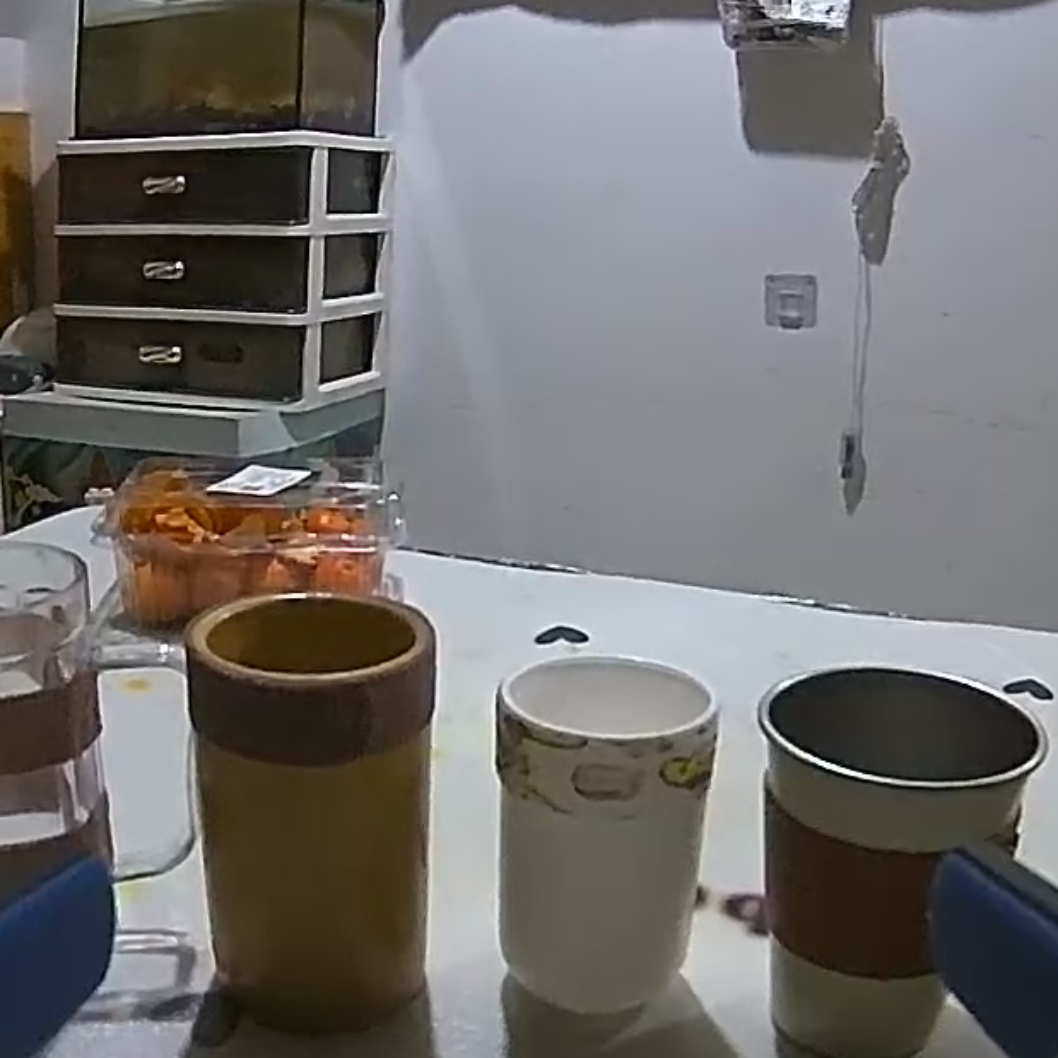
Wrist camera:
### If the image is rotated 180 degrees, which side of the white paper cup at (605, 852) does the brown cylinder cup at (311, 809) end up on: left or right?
right

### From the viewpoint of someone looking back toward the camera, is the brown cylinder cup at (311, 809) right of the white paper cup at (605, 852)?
yes

